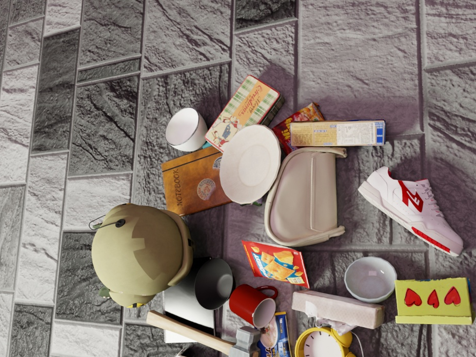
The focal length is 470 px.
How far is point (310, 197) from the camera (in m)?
1.020
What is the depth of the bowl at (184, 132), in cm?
125.1
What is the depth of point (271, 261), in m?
1.050
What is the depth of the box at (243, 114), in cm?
119.1
